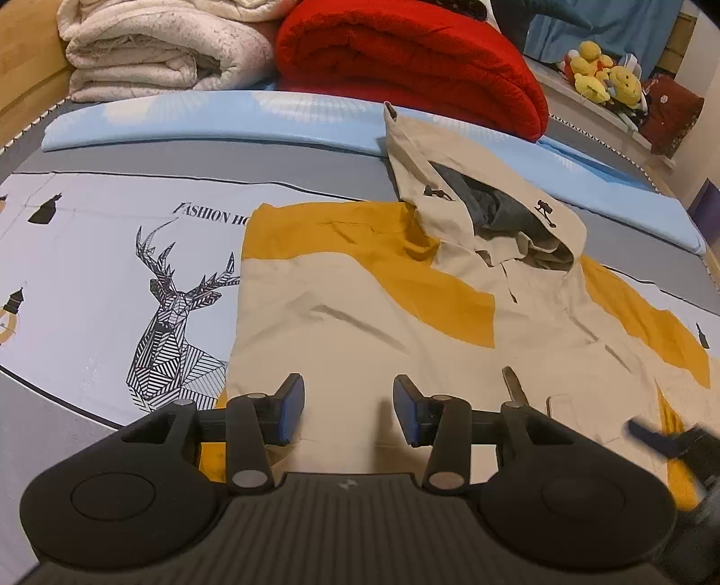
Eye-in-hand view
measured depth of the point at (517,385) (cm) = 27.1
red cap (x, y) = Can't see any red cap
can see the light blue strip = YES
camera range to the bed sheet @ (113,279) (cm) = 28.3
